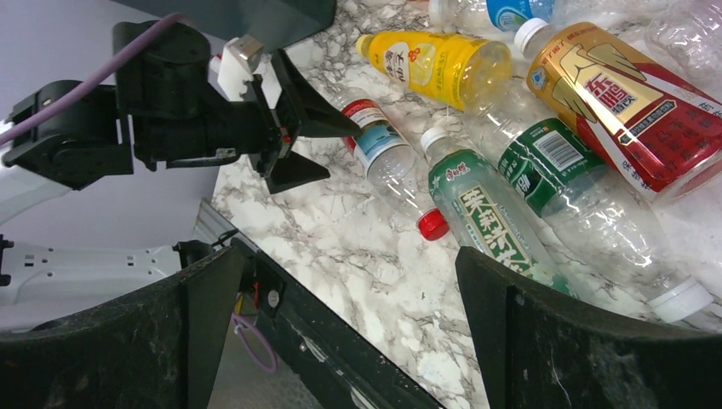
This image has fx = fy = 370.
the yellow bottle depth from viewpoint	34.4cm
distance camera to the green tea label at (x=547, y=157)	28.2cm
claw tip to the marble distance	35.6cm
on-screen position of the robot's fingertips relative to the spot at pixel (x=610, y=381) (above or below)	Above
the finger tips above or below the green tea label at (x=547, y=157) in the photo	Below
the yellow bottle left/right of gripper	Right
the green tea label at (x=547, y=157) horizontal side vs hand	Right
